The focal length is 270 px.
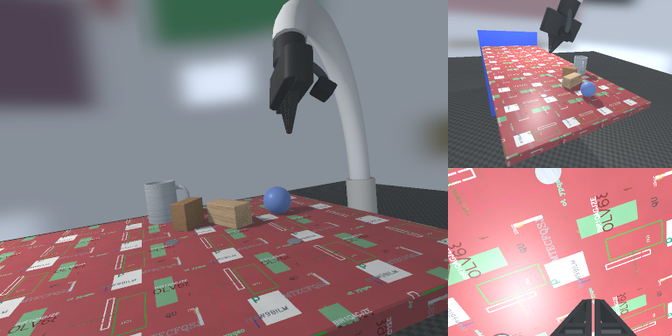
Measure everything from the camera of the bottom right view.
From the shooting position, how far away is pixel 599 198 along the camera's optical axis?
278 millimetres

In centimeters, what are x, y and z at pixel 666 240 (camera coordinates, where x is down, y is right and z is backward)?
(-1.5, 13.2, -32.6)

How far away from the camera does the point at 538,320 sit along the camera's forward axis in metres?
0.359

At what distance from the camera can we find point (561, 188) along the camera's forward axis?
10.42 inches

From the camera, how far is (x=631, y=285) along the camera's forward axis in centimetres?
35.9

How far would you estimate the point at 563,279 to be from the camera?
32.9cm

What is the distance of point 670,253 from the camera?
0.340m

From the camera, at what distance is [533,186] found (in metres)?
0.259

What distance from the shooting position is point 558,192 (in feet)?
0.874

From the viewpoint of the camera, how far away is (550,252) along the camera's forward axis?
0.302 m
